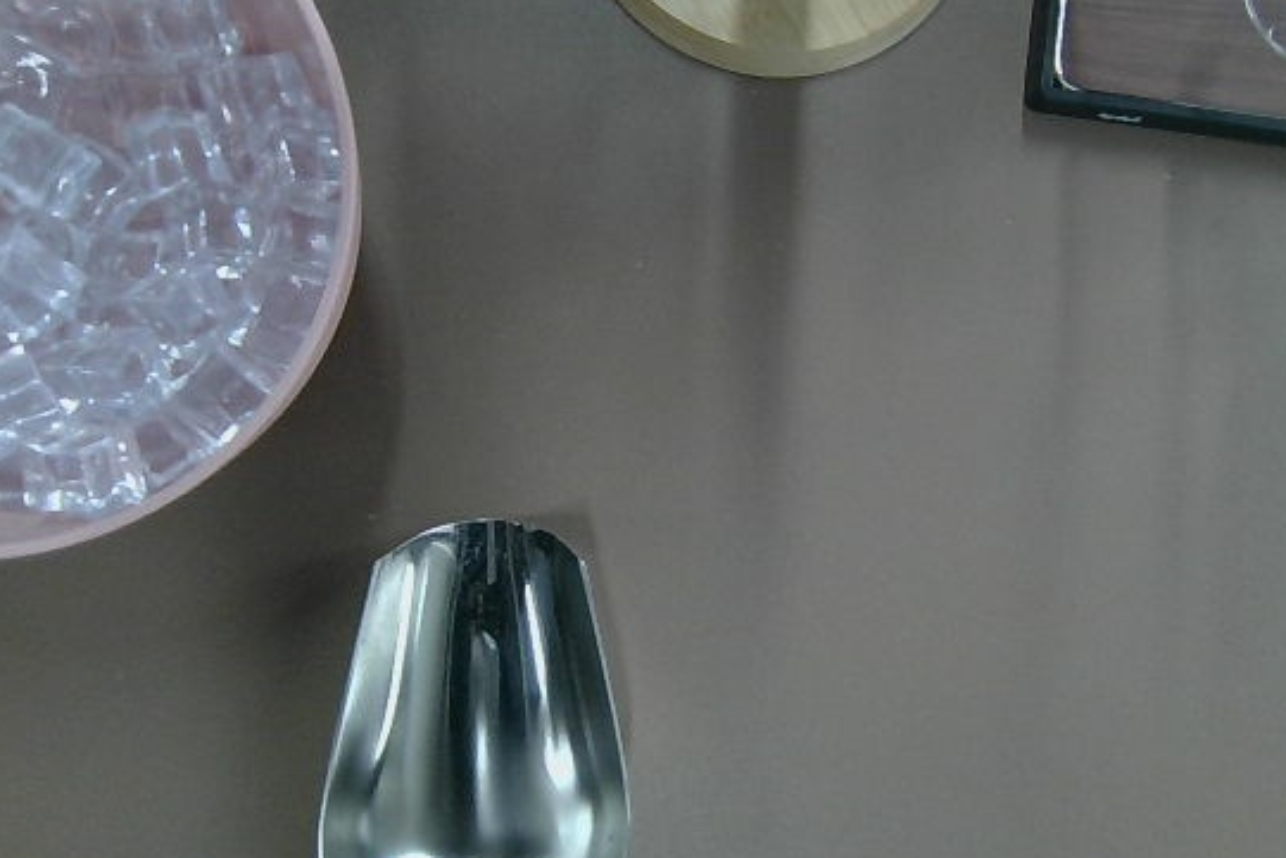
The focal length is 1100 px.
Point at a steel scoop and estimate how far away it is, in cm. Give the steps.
Pixel: (471, 849)
Opposite edges: (334, 751), (627, 810)
Apparent span = √((627 - 334)² + (810 - 751)²) = 299 px
Real span ≈ 9.6 cm
Depth = focal length × real span / apparent span = 1100 × 9.6 / 299 = 35.3 cm
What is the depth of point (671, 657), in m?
0.393
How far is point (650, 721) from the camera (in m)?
0.394
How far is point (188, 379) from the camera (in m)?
0.311
